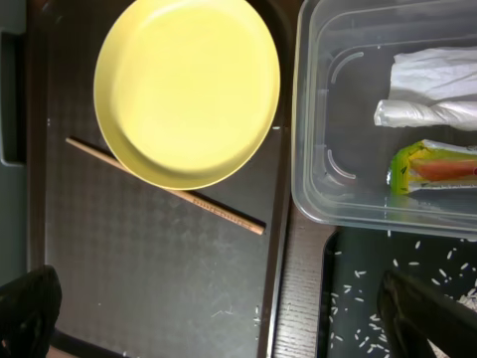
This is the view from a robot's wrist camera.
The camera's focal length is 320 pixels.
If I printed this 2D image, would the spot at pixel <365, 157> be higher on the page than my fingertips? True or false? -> true
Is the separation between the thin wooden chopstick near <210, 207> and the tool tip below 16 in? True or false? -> true
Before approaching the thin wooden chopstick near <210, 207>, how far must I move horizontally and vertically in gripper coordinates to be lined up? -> left by 0.2 in, then down by 3.3 in
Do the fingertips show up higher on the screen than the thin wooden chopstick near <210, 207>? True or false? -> false
